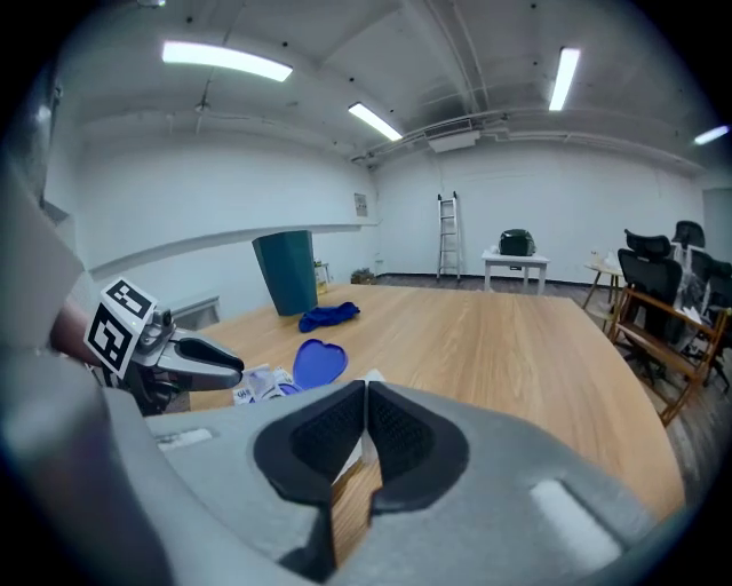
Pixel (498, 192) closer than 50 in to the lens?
no
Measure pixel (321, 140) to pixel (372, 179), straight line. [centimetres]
178.4 cm
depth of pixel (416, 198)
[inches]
141.7 in
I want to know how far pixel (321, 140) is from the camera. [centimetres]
246.3 cm
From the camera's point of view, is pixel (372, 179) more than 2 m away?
yes
